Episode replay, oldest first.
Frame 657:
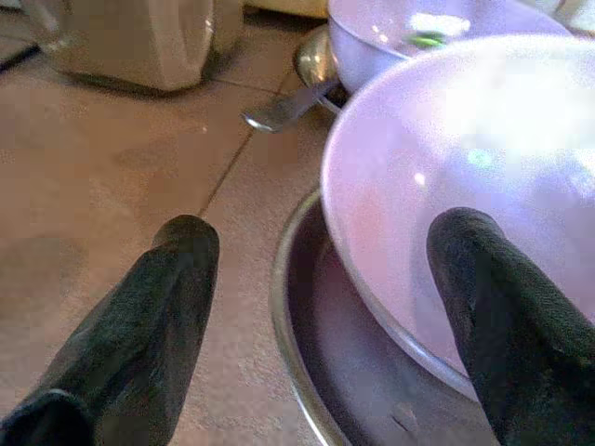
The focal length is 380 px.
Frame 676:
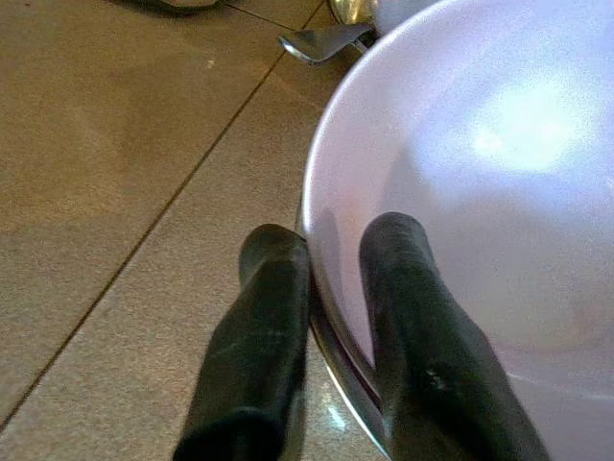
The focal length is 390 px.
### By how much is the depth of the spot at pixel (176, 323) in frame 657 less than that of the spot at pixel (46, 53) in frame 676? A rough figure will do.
5 inches

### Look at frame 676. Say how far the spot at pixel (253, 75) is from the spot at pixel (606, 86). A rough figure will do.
7 inches

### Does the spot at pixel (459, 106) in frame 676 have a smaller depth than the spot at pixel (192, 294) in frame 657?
no

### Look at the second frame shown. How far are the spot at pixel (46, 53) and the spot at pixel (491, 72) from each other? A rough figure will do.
9 inches

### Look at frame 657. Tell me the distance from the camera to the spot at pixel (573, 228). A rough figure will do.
6 inches

